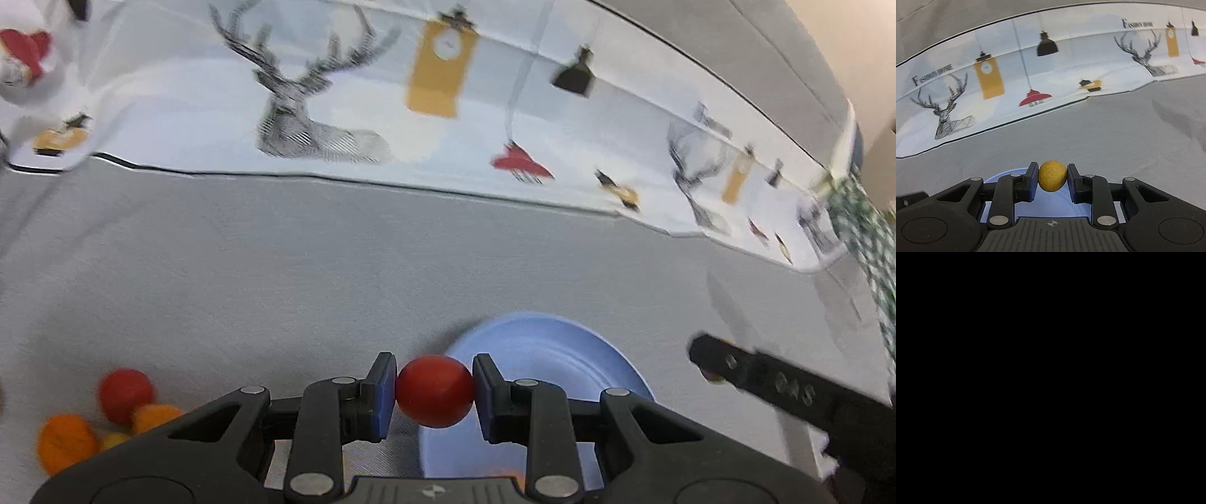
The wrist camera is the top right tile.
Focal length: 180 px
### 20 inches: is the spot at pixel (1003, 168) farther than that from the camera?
no

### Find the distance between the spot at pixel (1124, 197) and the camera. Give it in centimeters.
~8.5 centimeters

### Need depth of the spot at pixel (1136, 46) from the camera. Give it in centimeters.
~48.9 centimeters

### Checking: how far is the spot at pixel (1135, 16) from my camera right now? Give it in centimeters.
~44.4 centimeters

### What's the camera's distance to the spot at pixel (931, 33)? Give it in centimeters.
~35.8 centimeters

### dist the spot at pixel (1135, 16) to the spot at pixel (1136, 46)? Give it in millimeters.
~97 millimeters

